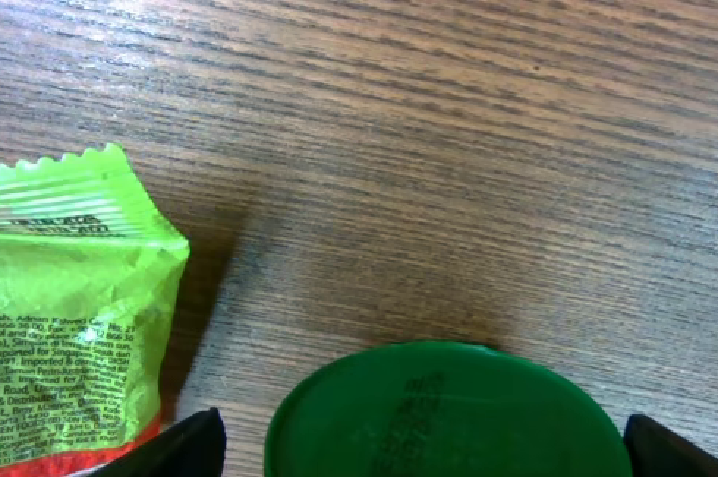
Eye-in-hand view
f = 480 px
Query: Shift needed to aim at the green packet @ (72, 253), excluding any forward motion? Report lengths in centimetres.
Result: 6.4 centimeters left, 3.7 centimeters up
